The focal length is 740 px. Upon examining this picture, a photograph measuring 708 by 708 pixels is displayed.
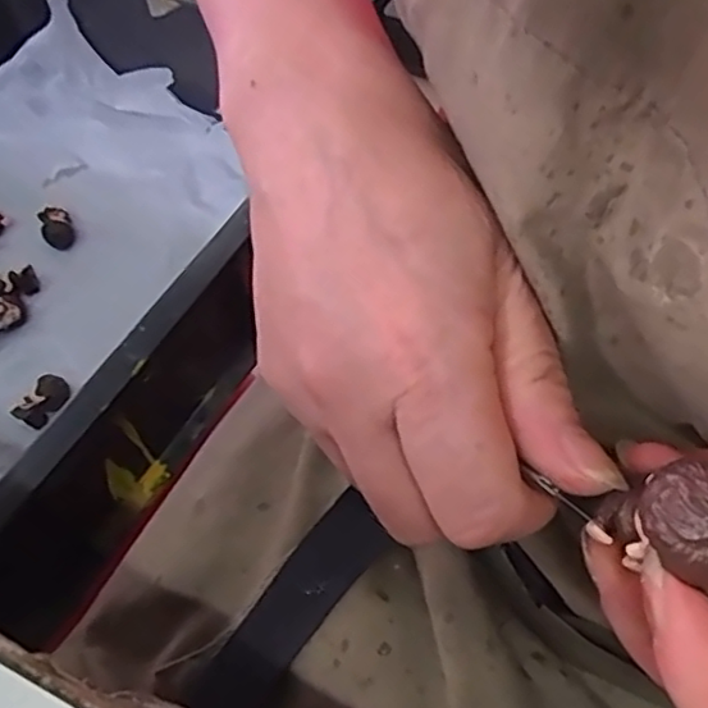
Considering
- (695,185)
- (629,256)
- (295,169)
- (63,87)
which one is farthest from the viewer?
(63,87)

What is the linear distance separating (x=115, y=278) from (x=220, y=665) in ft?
1.414

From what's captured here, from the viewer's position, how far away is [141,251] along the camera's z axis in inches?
24.71

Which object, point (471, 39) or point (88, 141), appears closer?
point (471, 39)

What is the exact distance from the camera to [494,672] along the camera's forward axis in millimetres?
216

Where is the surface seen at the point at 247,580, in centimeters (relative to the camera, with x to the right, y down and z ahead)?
(-3.9, 8.4, 27.5)

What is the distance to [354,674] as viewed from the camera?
0.225m

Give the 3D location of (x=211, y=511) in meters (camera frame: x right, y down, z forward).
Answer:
(-0.056, 0.063, 0.296)

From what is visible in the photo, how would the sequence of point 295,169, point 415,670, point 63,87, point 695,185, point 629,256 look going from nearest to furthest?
point 695,185 < point 629,256 < point 295,169 < point 415,670 < point 63,87

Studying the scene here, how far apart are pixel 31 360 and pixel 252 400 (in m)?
0.287

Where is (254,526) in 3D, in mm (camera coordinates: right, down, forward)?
(-39, 67, 288)

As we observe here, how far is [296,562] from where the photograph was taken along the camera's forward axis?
0.250 m

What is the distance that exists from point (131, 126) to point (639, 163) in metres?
0.601

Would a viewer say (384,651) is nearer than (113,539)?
Yes

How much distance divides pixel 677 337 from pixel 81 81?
64.7cm

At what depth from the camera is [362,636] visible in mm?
231

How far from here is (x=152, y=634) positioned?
269 millimetres

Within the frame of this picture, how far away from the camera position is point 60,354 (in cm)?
57.0

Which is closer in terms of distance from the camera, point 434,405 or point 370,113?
point 434,405

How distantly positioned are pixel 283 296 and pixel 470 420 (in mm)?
60

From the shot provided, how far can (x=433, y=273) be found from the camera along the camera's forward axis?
16.4 cm

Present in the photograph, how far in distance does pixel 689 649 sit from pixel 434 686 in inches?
4.34

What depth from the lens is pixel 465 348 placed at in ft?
0.531
